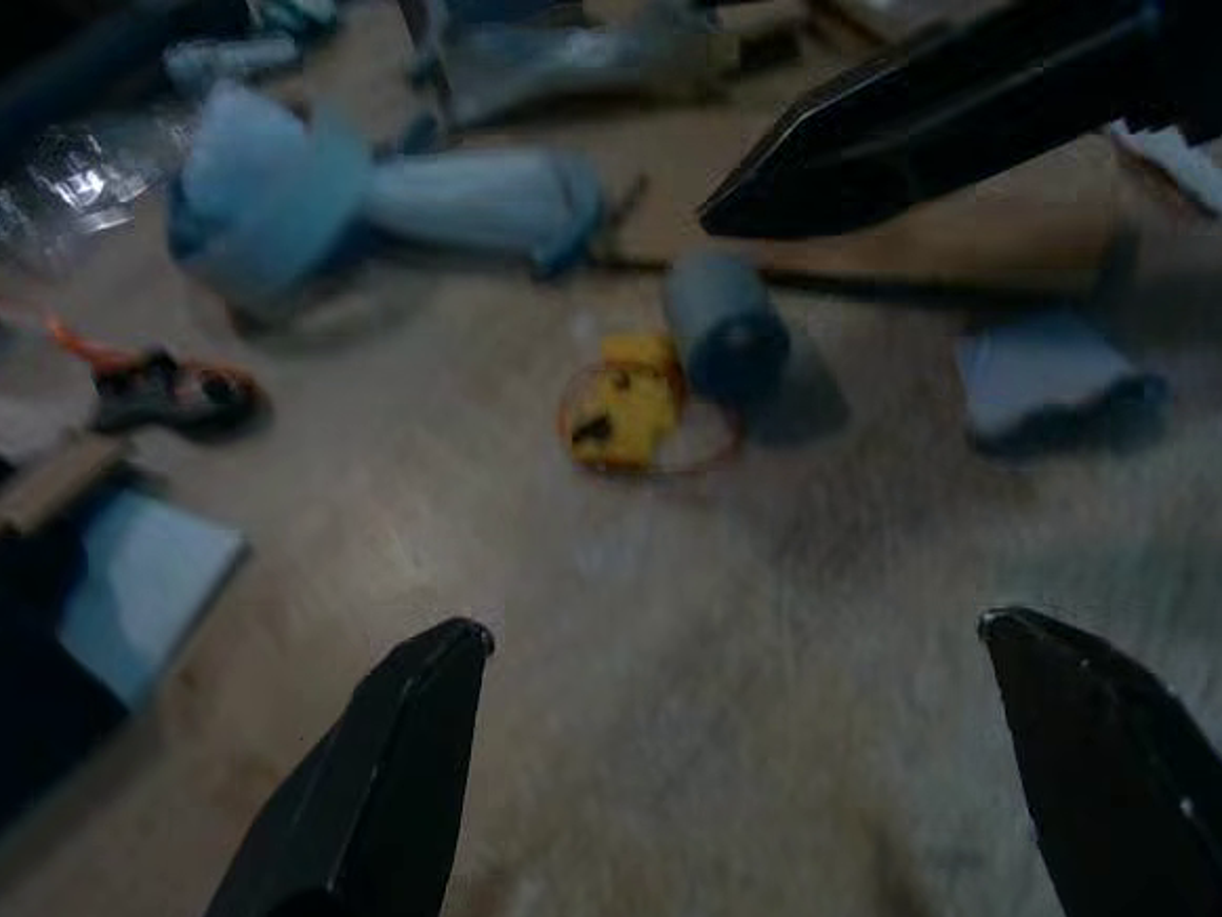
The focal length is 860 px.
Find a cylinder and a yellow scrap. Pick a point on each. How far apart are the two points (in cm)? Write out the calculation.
Cylinder: at (724, 350), depth ≈ 22.3 cm
Yellow scrap: at (629, 400), depth ≈ 24.1 cm
Difference across the image ≈ 2.7 cm
Depth difference = 24.1 - 22.3 = 1.8 cm
Distance = sqrt(difference across the image^2 + depth difference^2) = sqrt(2.7^2 + 1.8^2) = 3.2 cm
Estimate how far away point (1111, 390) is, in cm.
20.4
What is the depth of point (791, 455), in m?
0.22
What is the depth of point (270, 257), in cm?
28.8
